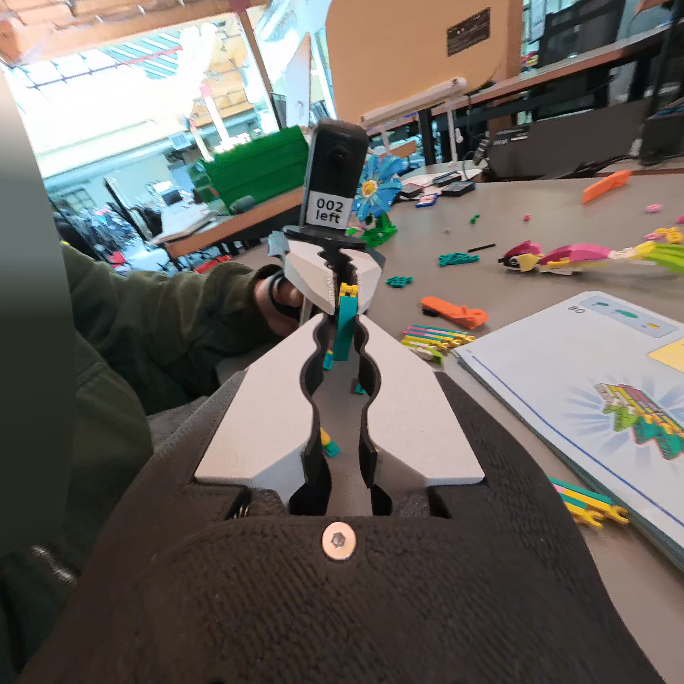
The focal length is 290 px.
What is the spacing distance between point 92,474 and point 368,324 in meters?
0.256

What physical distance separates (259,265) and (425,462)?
59.0 cm

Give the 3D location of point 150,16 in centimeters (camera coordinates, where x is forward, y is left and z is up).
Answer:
(408.2, 272.3, 462.9)

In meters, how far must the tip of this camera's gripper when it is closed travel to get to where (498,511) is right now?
0.111

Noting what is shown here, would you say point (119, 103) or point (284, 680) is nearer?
point (284, 680)

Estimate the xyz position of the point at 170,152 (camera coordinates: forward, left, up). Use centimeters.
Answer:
(491.6, 293.9, 325.0)

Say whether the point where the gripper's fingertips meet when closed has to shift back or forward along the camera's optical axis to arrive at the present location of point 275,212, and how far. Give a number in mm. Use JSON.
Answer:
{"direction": "forward", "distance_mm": 570}

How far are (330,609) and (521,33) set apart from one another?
336.3 centimetres

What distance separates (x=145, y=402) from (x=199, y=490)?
0.364 m

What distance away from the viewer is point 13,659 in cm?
15.6

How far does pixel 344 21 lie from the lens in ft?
1.899

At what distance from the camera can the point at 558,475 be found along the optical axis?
0.145m

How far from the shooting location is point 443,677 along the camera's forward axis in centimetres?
3.7

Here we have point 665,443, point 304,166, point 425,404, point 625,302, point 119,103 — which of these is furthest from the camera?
point 119,103

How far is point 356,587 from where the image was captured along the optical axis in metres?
0.045

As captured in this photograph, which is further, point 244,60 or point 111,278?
point 244,60

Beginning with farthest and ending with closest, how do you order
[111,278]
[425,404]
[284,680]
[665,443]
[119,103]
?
[119,103], [111,278], [665,443], [425,404], [284,680]

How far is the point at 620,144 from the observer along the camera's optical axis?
0.455 m

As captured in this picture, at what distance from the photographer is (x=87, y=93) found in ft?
14.244

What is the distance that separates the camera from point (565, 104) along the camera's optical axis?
5.805 feet

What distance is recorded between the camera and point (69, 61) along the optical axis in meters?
4.168

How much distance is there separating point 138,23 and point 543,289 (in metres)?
6.600

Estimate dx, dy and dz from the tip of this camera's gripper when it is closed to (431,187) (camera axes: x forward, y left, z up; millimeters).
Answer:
(480, -199, 328)

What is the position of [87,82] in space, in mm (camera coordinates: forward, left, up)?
(4305, 3813, 3898)

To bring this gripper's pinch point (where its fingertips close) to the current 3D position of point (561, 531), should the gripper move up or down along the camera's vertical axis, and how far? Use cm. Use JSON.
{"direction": "down", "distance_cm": 5.0}

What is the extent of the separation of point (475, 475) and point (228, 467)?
56 mm

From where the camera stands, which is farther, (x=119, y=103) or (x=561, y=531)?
(x=119, y=103)
